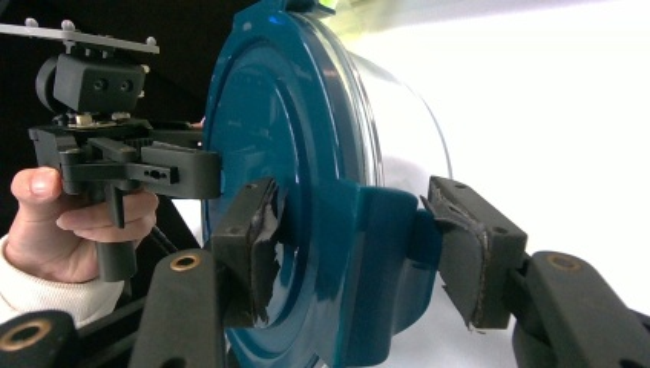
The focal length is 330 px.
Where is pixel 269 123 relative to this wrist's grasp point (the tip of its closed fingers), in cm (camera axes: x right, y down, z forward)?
(-3.0, -2.9, 1.4)

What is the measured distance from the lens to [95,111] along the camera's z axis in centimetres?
22.5

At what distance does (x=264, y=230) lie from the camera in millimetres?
82

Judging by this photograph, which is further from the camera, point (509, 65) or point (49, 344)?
point (509, 65)

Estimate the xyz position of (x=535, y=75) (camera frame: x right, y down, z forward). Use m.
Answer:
(0.106, -0.054, 0.167)

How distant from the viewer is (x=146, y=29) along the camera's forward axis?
101.7cm

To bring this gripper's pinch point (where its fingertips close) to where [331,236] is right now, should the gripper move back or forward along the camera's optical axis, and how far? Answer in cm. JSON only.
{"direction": "back", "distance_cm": 3.0}

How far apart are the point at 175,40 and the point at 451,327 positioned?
1.19m

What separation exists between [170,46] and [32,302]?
1.02 meters

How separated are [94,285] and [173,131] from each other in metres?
0.14

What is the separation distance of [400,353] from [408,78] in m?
0.17

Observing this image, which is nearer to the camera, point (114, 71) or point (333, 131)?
point (333, 131)

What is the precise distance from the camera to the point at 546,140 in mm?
150

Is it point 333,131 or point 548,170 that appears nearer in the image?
point 333,131

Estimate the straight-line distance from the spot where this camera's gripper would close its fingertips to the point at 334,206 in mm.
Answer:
32

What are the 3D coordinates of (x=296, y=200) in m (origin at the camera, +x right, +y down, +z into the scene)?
(-0.008, 0.005, 0.095)

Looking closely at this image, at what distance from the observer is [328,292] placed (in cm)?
8.3

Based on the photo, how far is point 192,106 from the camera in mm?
1155

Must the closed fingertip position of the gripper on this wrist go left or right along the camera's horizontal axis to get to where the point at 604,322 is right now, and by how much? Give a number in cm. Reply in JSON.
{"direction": "right", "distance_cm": 3.4}

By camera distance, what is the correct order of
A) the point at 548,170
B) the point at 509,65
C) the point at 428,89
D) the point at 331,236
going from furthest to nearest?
the point at 428,89 > the point at 509,65 > the point at 548,170 > the point at 331,236

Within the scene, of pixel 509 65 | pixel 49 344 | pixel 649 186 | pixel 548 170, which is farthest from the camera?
pixel 509 65

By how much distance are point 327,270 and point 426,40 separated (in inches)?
8.15

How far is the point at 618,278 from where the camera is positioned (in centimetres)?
11.4

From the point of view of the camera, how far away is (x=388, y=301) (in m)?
0.08

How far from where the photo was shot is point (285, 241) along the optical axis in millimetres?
105

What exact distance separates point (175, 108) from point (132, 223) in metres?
1.00

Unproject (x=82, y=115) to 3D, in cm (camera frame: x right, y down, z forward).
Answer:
(-16.1, -4.5, 22.0)
